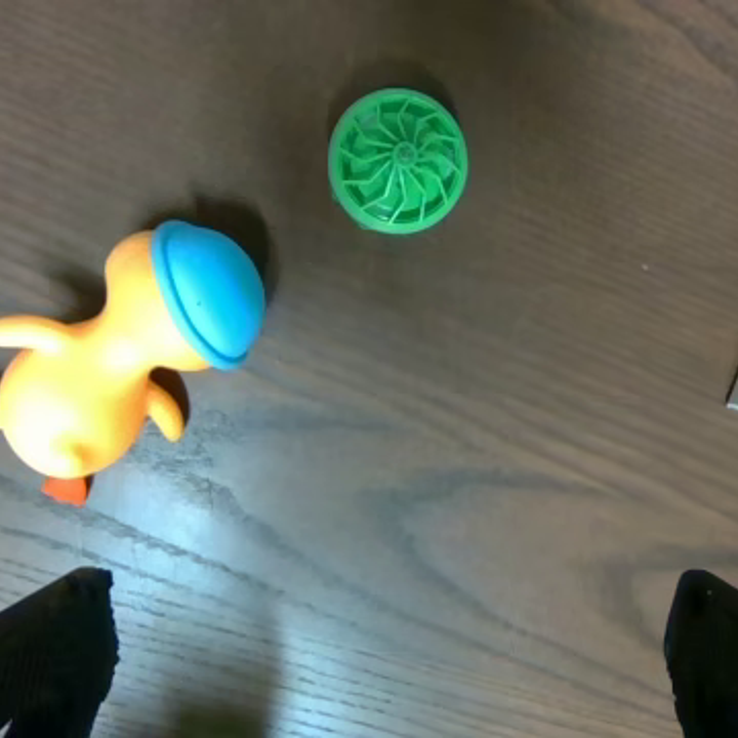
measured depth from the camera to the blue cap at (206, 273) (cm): 21.6
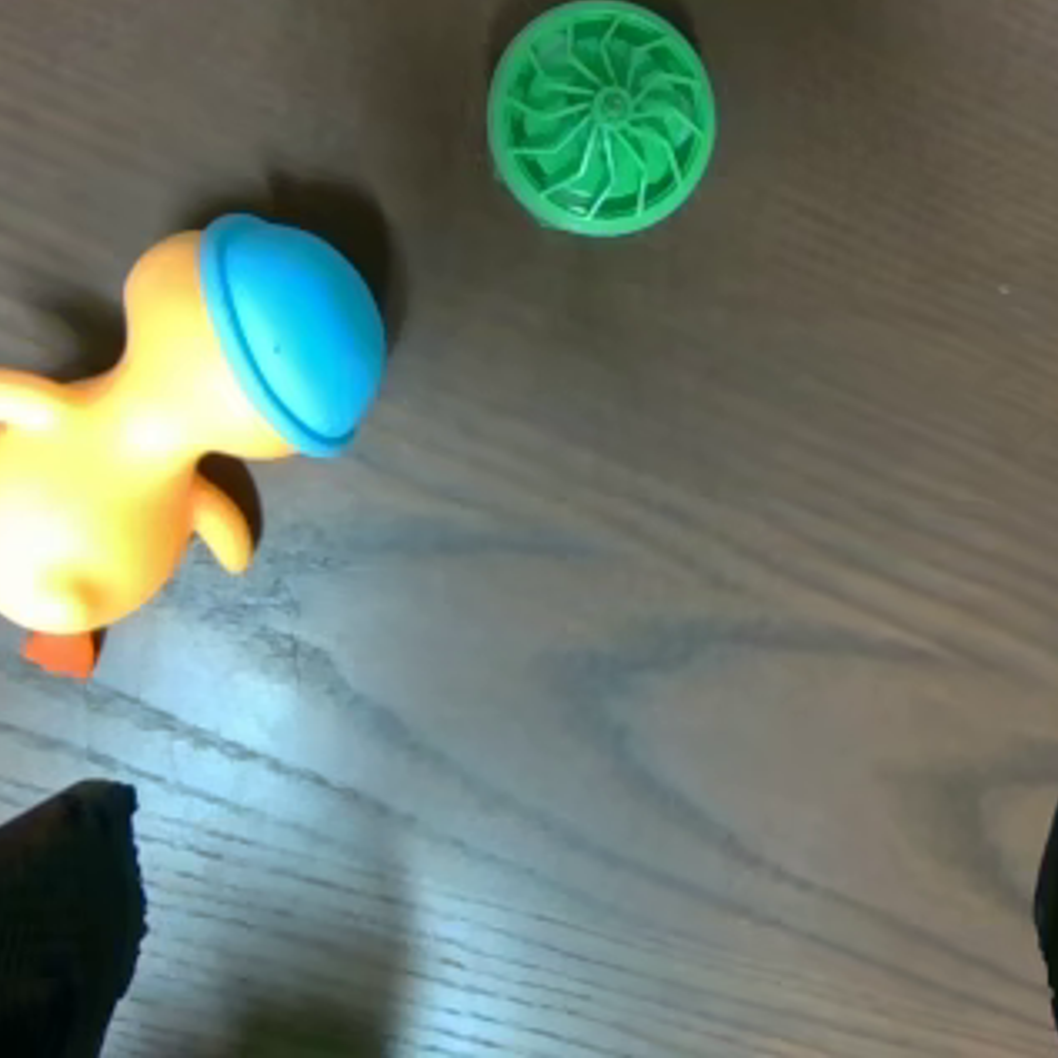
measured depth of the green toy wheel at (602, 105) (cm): 23.8
